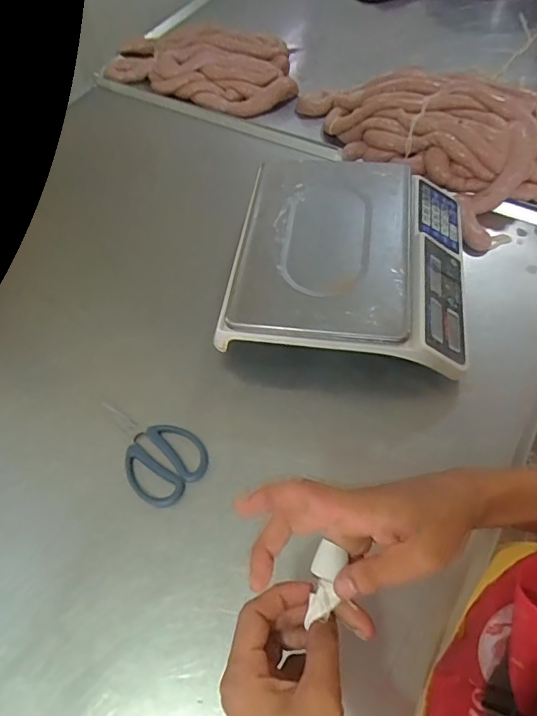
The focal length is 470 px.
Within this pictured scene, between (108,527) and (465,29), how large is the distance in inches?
51.36

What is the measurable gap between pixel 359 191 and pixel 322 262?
14.7 cm

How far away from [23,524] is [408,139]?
2.647 feet

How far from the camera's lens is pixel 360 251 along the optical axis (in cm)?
63.8

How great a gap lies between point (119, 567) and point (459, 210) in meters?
0.71

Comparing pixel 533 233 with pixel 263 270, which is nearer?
pixel 263 270

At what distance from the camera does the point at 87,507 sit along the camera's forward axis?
0.58 metres

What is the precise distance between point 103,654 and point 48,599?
9.0 cm

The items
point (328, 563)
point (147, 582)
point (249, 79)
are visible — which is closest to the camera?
point (328, 563)

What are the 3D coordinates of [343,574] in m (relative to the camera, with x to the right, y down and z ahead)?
(0.051, 0.146, 0.320)

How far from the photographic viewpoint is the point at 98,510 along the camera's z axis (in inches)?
22.95

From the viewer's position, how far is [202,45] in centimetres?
97.1

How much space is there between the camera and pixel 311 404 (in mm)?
641

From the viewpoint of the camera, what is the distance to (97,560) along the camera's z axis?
21.81 inches

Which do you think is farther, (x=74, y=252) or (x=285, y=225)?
(x=74, y=252)

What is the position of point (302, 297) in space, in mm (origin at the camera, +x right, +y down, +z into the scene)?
(44, -76, 600)

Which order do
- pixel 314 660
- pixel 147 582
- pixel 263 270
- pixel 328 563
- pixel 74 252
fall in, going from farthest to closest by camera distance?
pixel 74 252 > pixel 263 270 > pixel 147 582 > pixel 328 563 > pixel 314 660

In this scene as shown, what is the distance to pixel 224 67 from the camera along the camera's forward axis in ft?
3.11

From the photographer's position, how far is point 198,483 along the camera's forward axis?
0.59m

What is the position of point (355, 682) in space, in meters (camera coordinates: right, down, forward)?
(0.087, 0.324, 0.473)

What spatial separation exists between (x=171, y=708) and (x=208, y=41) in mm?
1147

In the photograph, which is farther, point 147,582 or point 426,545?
point 147,582

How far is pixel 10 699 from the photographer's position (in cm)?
48.5
